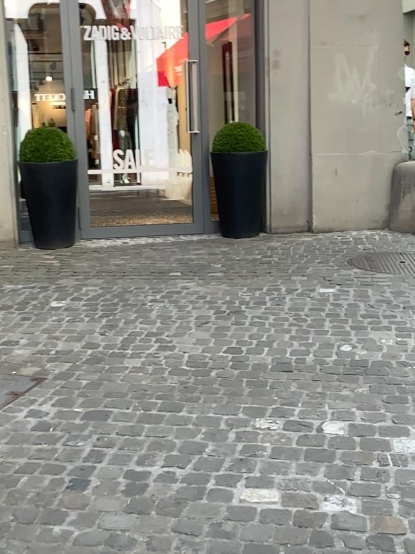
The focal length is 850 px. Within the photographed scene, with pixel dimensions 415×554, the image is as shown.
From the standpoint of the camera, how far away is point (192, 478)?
282 cm

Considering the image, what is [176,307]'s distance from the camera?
474cm

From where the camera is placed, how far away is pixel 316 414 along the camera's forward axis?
130 inches

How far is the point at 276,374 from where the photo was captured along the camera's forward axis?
3731mm

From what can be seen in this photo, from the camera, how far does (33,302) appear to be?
4.88 metres

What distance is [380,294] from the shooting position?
16.1 feet

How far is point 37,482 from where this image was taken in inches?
111

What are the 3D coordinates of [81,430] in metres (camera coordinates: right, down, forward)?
(-0.48, 0.59, 3.23)

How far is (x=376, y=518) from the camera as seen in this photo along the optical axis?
2.54m

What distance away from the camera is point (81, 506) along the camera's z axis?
8.72 ft
